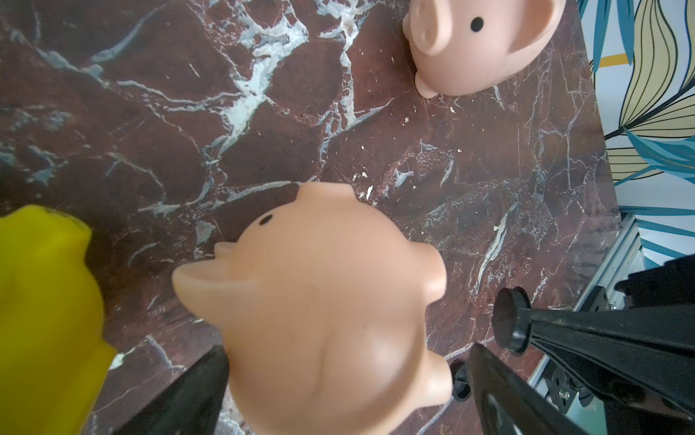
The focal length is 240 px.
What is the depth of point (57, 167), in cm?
12.5
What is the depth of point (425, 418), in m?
0.237
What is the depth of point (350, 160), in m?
0.203
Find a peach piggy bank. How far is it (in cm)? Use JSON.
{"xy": [315, 295], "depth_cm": 8.8}
